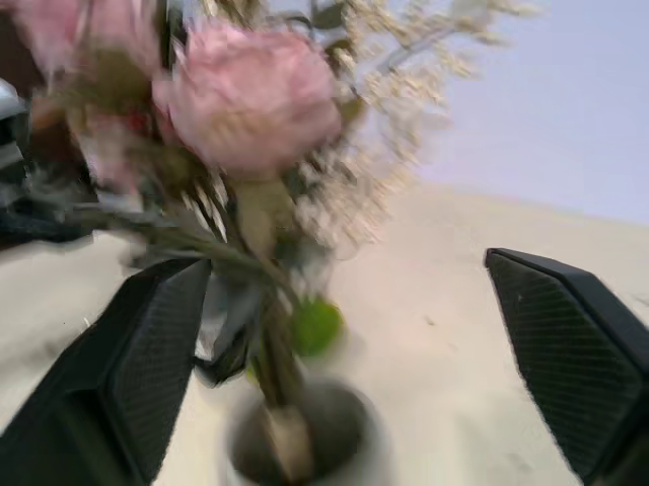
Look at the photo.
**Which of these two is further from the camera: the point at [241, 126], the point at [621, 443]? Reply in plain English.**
I think the point at [241, 126].

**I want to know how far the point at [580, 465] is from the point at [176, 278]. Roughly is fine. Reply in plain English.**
Just about 8 centimeters.

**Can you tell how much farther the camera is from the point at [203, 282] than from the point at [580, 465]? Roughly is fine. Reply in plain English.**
I'd say 3 centimeters.

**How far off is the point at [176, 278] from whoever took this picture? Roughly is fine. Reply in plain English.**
Its depth is about 8 centimeters.

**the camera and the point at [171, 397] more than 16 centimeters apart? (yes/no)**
no

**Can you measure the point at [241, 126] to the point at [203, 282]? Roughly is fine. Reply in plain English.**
~4 centimeters

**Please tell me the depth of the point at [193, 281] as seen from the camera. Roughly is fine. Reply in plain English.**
I'd estimate 9 centimeters.

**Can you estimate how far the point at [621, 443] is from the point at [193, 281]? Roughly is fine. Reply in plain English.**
Estimated: 8 centimeters.

